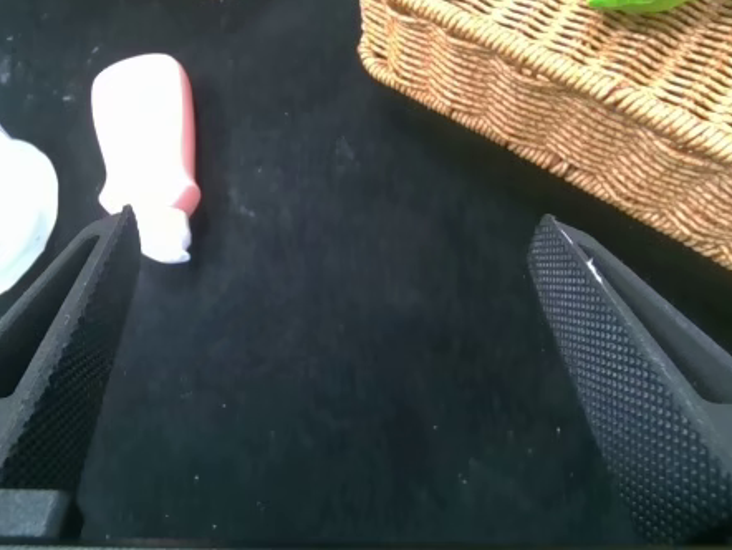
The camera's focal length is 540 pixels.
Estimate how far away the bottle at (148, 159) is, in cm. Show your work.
Physical size ≈ 4.8 cm
Edges: (104, 163), (194, 155)
Size in the image = √((194 - 104)² + (163 - 155)²) = 90 px
Depth = focal length · physical size / size in the image = 540 · 4.8 / 90 = 28.8 cm
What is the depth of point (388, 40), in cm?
26.1
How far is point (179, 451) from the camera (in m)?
0.245
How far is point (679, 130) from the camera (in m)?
0.182
